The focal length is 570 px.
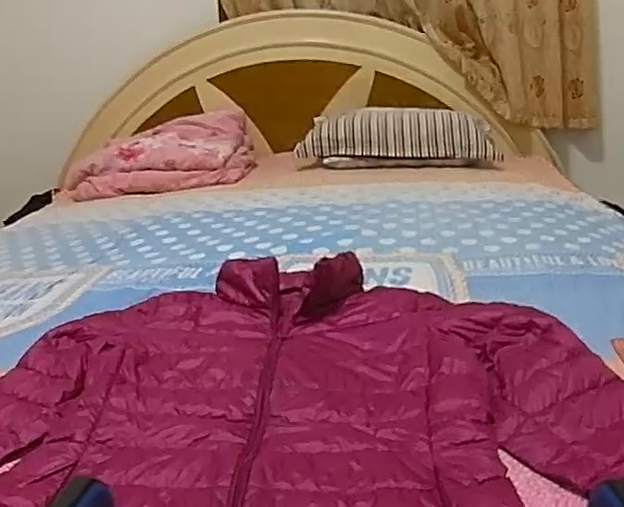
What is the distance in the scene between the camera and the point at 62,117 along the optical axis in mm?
2228

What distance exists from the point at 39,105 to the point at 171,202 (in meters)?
1.203

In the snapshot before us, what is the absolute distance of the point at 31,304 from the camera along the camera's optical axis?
84.5 cm

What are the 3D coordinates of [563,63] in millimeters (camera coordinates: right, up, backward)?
(906, 723, -1860)

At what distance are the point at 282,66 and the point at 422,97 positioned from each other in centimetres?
52.4

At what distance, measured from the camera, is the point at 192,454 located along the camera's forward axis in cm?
42.4

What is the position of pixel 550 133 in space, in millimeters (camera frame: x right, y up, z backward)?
(897, 475, -1994)

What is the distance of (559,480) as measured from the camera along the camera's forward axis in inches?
14.59

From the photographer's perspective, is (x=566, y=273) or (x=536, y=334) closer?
(x=536, y=334)

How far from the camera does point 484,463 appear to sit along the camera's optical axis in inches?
15.31

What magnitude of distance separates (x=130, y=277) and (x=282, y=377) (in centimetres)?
49.5

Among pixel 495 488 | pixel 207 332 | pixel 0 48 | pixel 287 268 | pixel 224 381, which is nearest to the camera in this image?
pixel 495 488

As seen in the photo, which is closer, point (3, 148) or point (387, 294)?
point (387, 294)

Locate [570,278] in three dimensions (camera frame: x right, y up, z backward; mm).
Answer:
(380, -31, -772)

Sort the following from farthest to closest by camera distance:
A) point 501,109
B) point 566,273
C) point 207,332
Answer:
1. point 501,109
2. point 566,273
3. point 207,332

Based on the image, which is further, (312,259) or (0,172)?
(0,172)

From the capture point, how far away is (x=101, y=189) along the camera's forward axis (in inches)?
66.59

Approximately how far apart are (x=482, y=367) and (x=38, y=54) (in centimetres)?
236.2

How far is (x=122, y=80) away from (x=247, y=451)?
2.071m

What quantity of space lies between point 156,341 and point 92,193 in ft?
4.047

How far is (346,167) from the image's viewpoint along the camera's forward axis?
177.7 cm

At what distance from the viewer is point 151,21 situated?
6.831 feet

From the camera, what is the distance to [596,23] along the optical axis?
1841 mm
